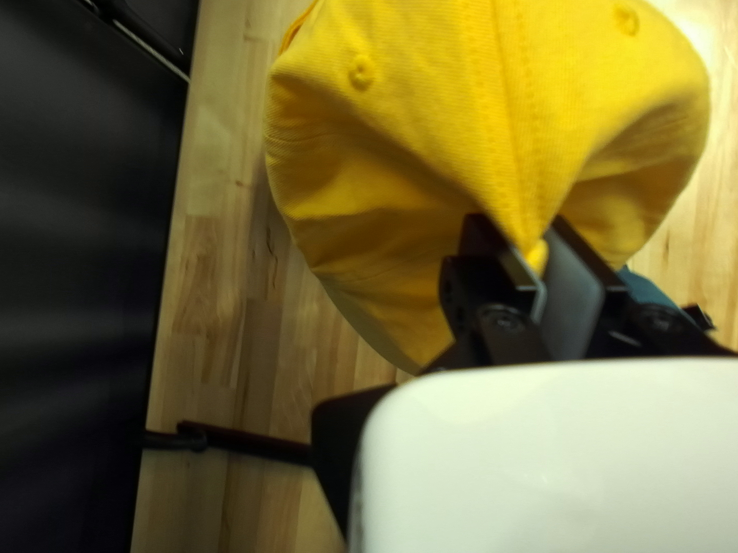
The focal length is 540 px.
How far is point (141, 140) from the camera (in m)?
0.694
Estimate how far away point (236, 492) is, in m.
0.637
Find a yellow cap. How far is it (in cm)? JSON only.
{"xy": [507, 108], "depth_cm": 12.0}
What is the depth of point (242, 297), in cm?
64.9
